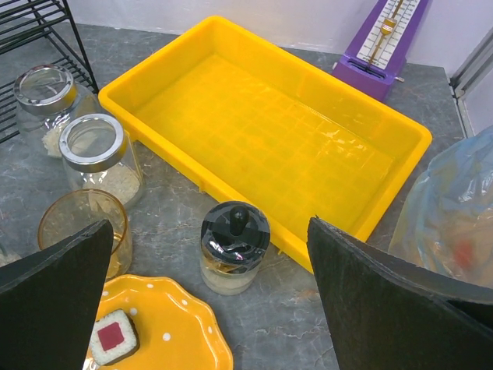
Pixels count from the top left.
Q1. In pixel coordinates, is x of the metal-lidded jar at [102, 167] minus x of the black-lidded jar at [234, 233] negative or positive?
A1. negative

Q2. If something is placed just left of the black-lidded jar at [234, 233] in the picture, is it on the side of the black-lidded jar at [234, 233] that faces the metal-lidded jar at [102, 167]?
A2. yes

